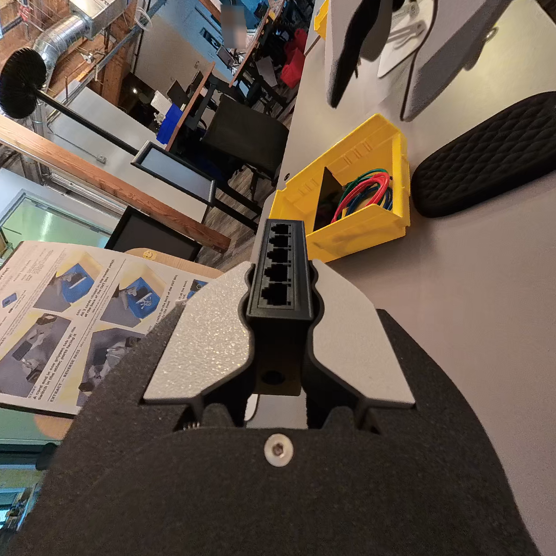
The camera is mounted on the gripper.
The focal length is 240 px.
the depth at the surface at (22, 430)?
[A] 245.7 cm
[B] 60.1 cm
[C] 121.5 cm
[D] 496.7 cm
D

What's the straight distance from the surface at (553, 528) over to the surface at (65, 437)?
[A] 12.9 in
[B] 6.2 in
A

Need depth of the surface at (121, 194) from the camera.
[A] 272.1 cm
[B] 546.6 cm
A

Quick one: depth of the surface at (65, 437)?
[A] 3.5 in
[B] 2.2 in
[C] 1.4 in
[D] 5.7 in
B

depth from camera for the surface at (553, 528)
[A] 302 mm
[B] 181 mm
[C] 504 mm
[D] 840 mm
B

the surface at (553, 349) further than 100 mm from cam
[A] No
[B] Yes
B

